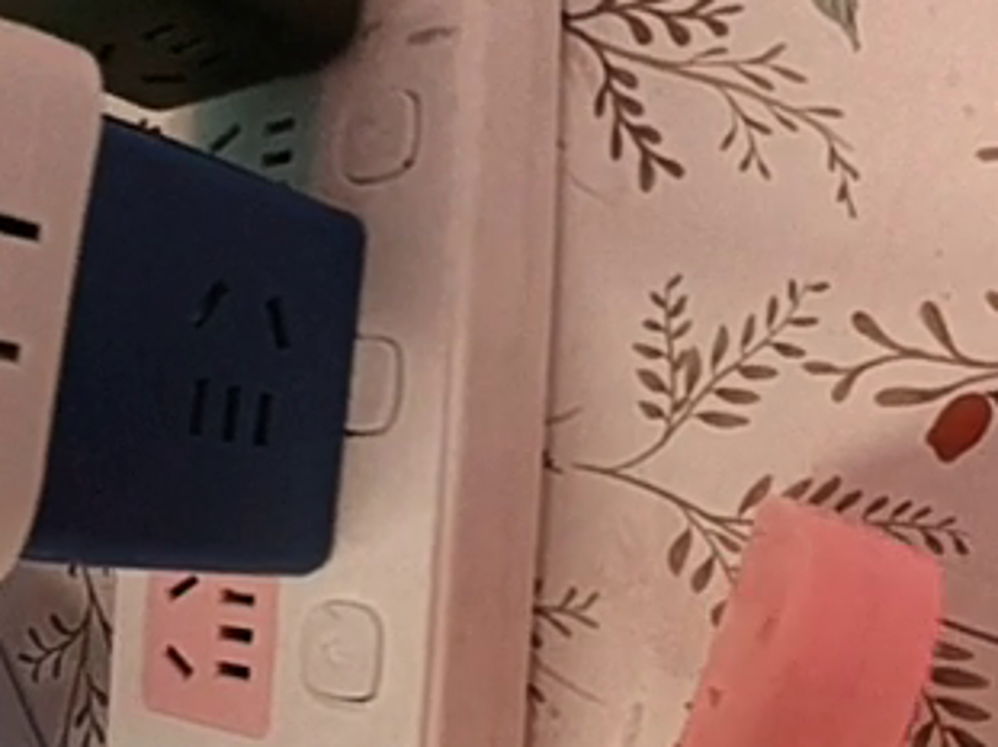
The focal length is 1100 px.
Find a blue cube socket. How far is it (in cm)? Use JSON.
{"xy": [213, 322], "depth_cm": 15.0}
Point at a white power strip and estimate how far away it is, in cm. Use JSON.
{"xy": [319, 729], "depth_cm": 16.9}
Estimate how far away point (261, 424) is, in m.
0.16
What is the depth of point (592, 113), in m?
0.19
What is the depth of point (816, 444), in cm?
15.6
